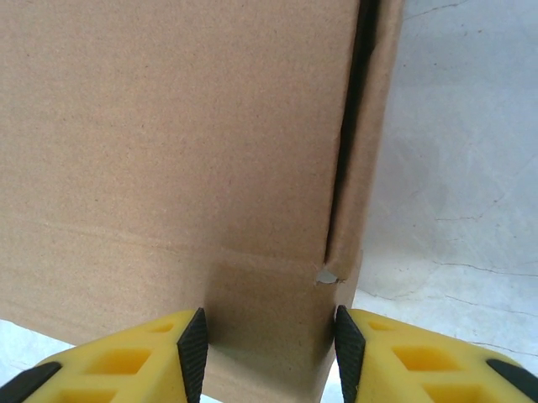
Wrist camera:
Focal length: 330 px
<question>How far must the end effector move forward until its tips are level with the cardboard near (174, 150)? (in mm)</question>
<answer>29 mm</answer>
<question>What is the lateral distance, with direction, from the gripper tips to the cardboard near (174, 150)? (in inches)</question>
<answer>Left 1 in</answer>
